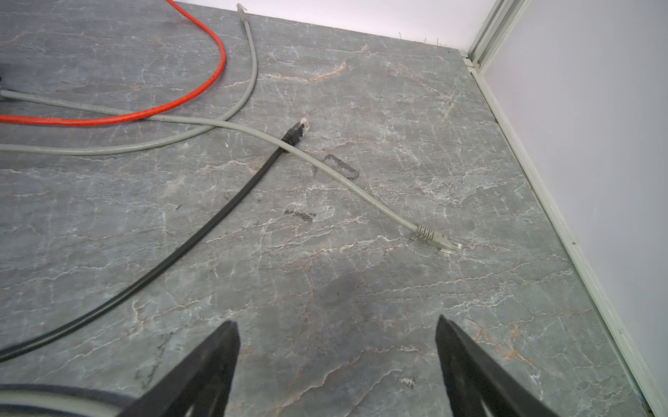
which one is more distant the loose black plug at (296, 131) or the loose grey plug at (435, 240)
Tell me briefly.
Probably the loose black plug.
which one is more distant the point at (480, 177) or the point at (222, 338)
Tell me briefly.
Probably the point at (480, 177).
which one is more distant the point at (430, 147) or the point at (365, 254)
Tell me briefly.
Probably the point at (430, 147).
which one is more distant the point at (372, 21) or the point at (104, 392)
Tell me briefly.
Probably the point at (372, 21).
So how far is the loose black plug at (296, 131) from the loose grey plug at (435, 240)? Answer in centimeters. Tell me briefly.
approx 16.8 cm
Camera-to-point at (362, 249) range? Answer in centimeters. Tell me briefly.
Depth: 20.7 cm.
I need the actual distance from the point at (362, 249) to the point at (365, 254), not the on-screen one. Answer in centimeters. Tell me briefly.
About 0.5 cm apart.
